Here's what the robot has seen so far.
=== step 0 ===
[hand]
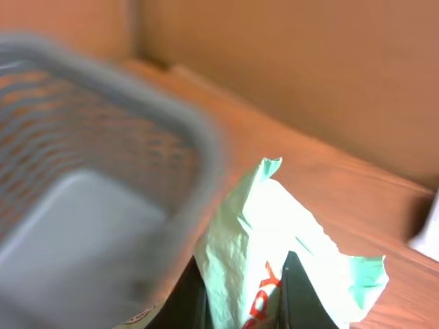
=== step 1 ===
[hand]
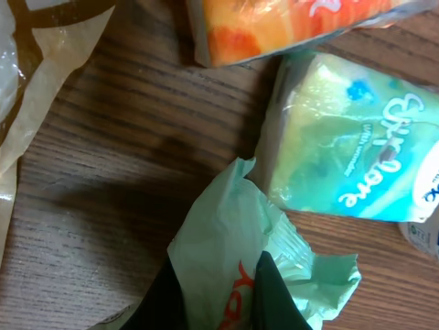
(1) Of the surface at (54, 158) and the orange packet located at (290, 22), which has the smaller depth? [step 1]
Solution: the orange packet located at (290, 22)
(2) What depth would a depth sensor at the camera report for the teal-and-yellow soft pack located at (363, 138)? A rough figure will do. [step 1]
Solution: 10cm
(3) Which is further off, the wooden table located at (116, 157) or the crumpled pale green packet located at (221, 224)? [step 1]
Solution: the wooden table
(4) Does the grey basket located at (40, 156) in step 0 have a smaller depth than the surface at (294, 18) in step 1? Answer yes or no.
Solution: no
